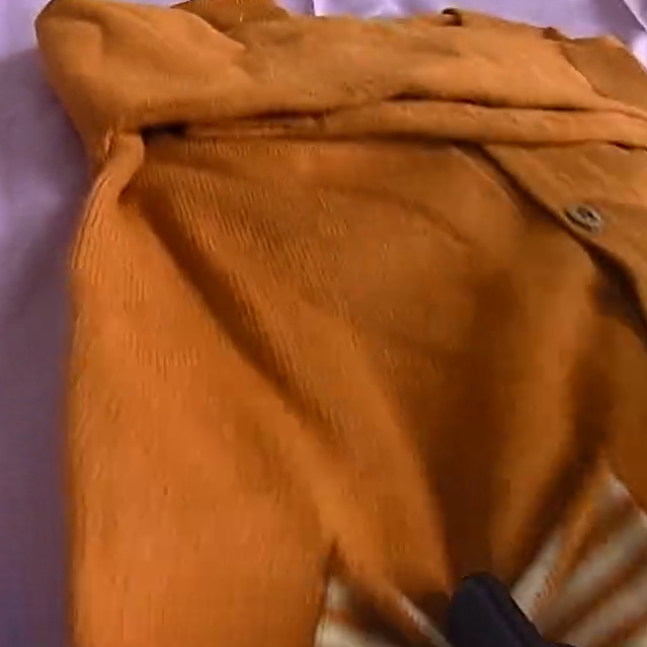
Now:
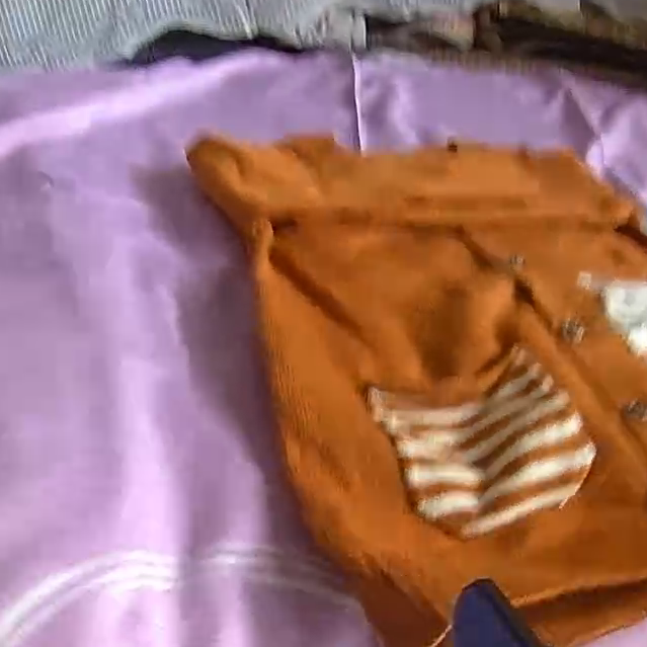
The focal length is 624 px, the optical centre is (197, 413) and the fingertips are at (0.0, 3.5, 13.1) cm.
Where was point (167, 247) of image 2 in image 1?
out of view
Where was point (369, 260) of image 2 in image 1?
[320, 203]
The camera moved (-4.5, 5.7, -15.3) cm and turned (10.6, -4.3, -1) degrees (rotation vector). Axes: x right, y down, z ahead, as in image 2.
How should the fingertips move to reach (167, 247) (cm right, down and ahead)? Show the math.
Same point in image 1: out of view, so can't triangulate
Depth by eye ~ 35.0 cm
Right of the camera ~ -1.7 cm
Down from the camera ~ -9.5 cm
Offset = (right, down, depth) - fingertips = (-1.7, -9.5, 35.0) - (0.0, 3.5, 13.1) = (-1.7, -13.0, 21.9) cm
Is that point where the fingertips would close? no
